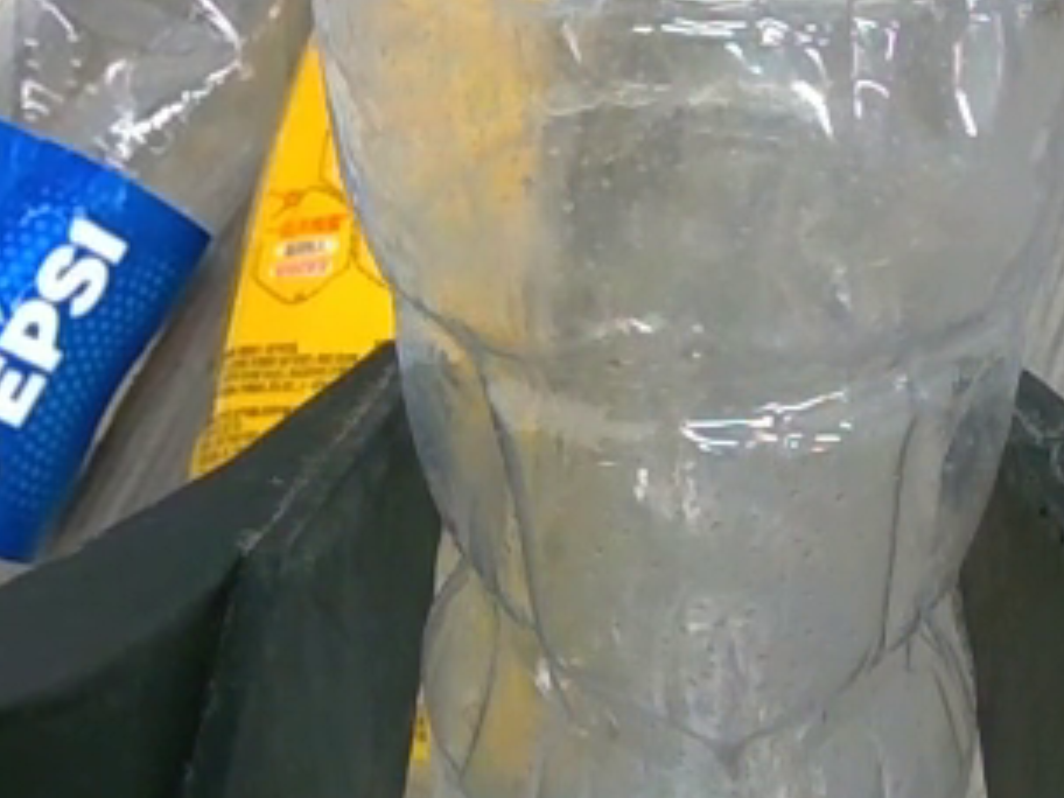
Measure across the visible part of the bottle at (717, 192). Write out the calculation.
Real span ≈ 4.9 cm
Opposite edges: (351, 192), (1051, 192)
Span in pixels = 1051 − 351 = 700 px
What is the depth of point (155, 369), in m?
0.335
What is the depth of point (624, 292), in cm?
9.9
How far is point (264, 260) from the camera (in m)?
0.281
